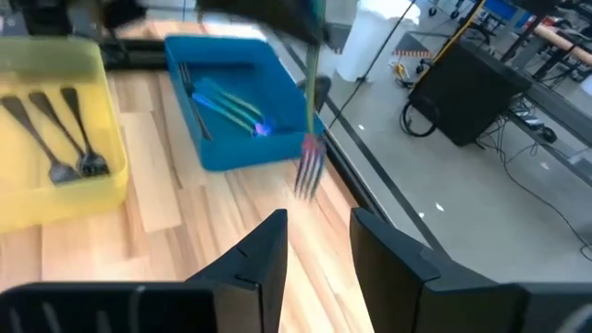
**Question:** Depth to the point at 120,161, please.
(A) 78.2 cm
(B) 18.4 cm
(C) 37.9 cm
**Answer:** (C) 37.9 cm

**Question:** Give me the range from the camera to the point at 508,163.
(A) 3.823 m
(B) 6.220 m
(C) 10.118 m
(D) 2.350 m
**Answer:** (D) 2.350 m

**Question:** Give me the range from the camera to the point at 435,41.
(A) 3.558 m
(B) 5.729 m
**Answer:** (A) 3.558 m

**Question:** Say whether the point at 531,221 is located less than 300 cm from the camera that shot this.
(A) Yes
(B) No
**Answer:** (A) Yes

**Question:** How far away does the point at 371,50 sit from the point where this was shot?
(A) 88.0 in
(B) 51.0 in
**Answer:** (A) 88.0 in

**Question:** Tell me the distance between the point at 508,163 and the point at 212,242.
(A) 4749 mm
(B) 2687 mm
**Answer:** (B) 2687 mm

